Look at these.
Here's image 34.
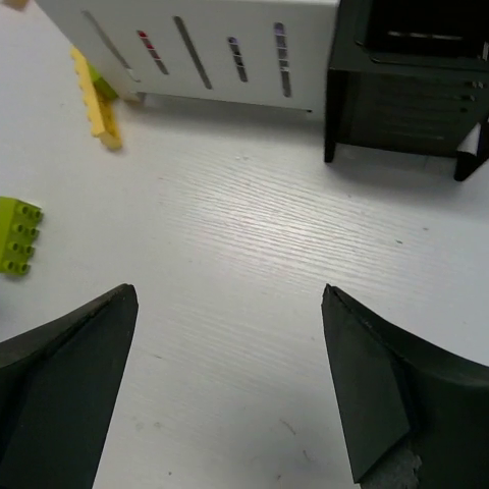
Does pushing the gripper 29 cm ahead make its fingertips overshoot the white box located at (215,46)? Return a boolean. true
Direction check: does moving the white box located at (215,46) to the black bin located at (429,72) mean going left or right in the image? right
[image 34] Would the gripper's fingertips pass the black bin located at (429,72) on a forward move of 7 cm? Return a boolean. false
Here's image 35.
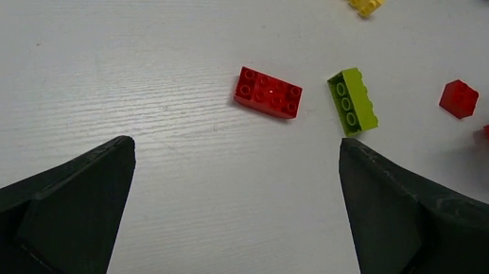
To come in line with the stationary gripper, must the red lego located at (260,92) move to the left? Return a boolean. true
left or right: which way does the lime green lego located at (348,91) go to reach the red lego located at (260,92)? left
